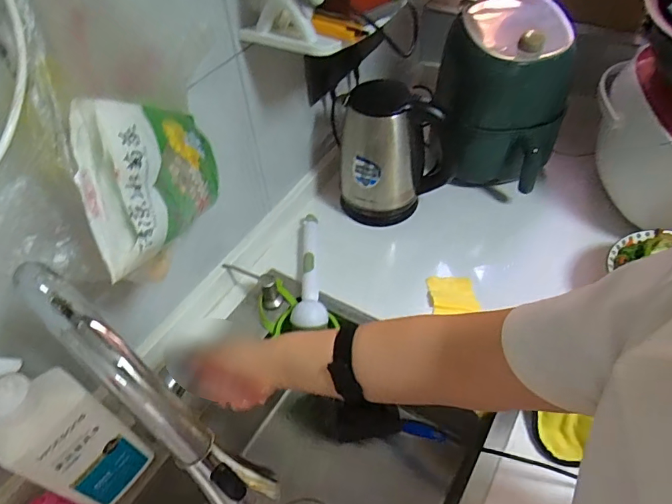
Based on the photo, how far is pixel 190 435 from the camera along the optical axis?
1.033ft

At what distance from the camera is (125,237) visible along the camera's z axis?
0.413m

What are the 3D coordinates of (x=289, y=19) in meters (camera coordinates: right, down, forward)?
(-0.058, -0.286, 0.570)

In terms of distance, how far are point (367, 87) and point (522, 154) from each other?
0.326 m

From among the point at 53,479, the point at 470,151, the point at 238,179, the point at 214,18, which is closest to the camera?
the point at 53,479

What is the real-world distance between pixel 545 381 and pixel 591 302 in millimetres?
66

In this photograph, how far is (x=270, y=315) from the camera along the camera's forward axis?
0.764m

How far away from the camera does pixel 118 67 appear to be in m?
0.422

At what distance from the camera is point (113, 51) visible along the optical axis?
1.353 feet

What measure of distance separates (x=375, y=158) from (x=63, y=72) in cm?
48.7

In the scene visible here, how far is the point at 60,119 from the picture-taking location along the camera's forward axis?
0.371 meters

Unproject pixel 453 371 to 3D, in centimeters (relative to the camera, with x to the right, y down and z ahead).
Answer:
(10.4, 10.5, 40.7)

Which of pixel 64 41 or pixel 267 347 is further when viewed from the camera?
pixel 267 347

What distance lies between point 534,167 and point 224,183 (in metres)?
0.579

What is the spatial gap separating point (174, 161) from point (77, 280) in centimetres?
14.8

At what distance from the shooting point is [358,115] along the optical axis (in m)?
0.721

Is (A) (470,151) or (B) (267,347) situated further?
(A) (470,151)

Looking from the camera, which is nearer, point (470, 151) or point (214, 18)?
point (214, 18)

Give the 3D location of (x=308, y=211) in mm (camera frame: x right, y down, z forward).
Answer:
(-53, -78, 891)

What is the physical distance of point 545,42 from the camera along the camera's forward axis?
75.7 cm

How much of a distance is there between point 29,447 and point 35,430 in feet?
0.055

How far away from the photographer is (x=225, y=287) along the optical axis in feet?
2.569

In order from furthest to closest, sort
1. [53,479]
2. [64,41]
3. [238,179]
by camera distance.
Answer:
1. [238,179]
2. [53,479]
3. [64,41]
